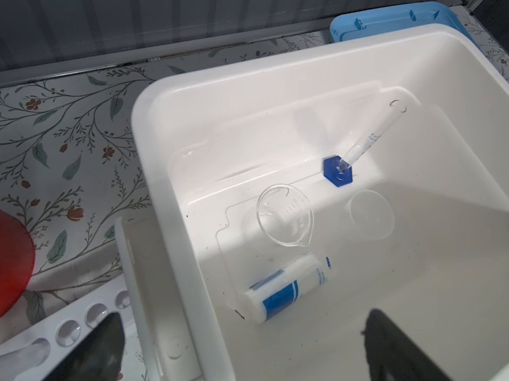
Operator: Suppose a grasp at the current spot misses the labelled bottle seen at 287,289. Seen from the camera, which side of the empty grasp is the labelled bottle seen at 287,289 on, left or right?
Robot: Right.
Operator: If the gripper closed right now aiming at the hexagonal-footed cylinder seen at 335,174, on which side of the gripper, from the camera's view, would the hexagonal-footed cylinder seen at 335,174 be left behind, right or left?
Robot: Right.
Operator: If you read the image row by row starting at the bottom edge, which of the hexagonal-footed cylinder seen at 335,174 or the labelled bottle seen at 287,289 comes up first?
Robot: The labelled bottle.
